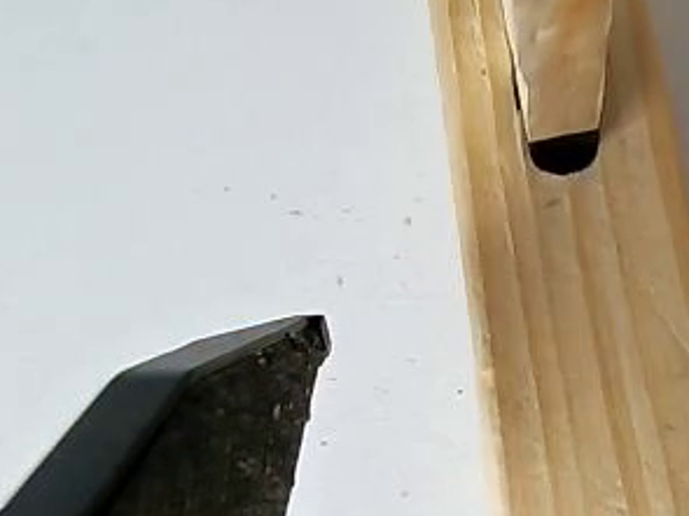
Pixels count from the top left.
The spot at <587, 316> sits eleven centimetres from the camera.
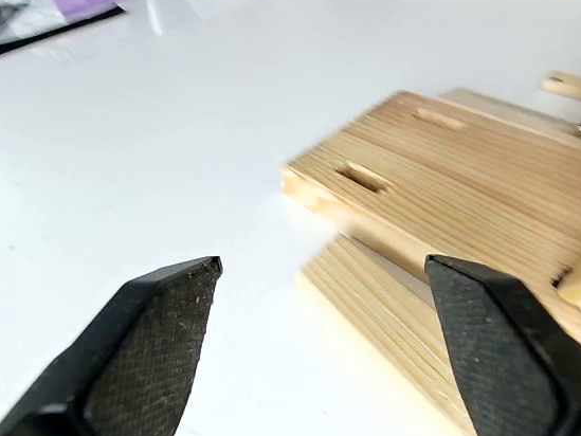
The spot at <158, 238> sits twenty-three centimetres from the camera.
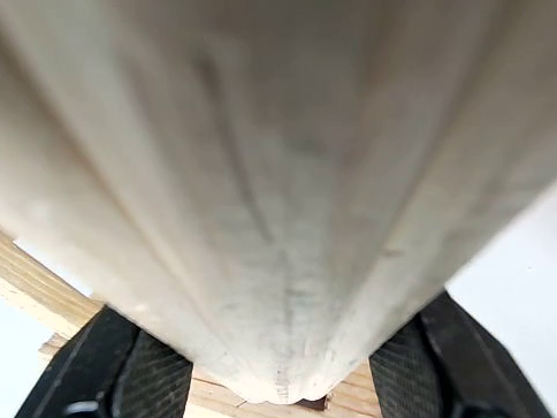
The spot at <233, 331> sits six centimetres from the camera.
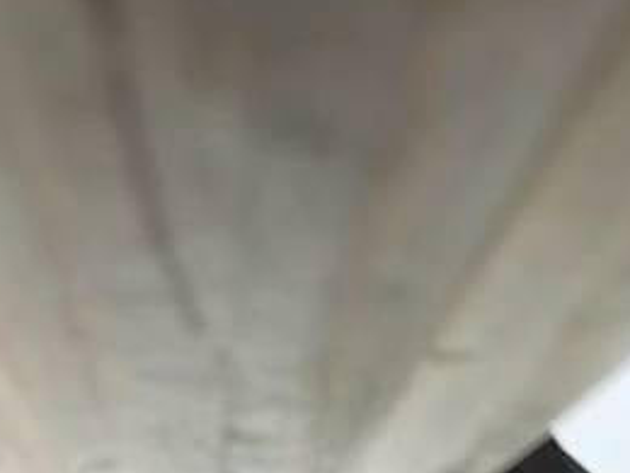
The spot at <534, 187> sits five centimetres from the camera.
